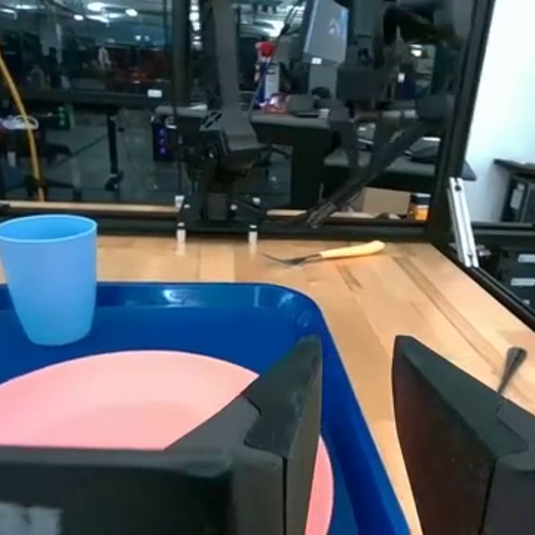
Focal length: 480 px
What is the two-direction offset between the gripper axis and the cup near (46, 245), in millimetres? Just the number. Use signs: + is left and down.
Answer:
[+228, +59]
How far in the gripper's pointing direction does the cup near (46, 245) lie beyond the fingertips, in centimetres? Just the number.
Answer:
28.0
